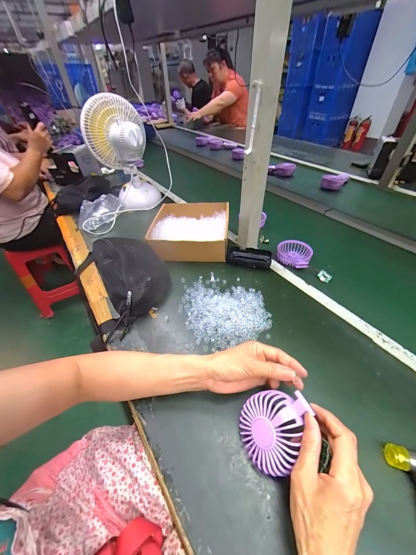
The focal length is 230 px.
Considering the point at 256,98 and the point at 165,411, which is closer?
the point at 165,411

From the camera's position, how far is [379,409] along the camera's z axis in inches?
13.12

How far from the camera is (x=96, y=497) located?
34.6cm

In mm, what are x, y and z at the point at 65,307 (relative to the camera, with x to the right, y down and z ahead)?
(-845, 177, 1350)

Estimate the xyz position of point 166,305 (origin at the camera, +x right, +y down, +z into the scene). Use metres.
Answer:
(-0.090, 0.062, 0.500)

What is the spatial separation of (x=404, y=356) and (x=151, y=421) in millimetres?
437

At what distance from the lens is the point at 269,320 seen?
1.466ft

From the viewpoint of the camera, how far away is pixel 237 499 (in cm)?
27.6

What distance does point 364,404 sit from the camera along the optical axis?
0.338 metres

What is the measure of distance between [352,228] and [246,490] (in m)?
0.735

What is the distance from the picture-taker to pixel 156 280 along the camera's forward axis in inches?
19.95

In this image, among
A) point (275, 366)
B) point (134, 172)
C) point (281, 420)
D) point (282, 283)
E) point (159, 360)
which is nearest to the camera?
point (281, 420)

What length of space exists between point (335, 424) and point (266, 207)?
714 mm

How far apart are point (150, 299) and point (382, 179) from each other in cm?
108.9

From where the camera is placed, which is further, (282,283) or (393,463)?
(282,283)

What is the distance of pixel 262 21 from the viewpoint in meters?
0.367

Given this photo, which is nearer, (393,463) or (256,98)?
(393,463)

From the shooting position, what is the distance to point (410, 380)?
0.353 m

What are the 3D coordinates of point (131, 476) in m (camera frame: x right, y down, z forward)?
(-0.119, 0.307, 0.352)

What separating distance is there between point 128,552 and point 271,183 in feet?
3.696

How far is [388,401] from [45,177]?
1487mm

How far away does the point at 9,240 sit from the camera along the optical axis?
1033 millimetres

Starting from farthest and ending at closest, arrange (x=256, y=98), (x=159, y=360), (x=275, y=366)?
(x=256, y=98), (x=159, y=360), (x=275, y=366)
